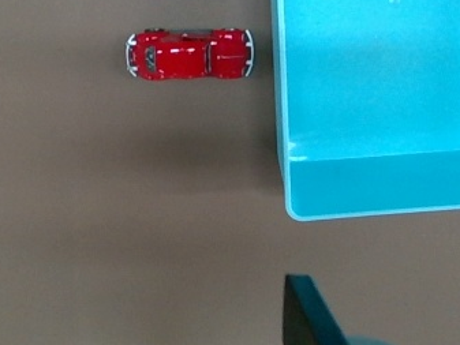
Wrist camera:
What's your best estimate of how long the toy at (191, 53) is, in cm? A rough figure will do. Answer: 11 cm
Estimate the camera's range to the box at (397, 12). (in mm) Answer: 482 mm
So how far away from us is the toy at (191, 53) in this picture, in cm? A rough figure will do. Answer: 46 cm
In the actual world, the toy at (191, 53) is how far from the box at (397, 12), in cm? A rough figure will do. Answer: 20 cm
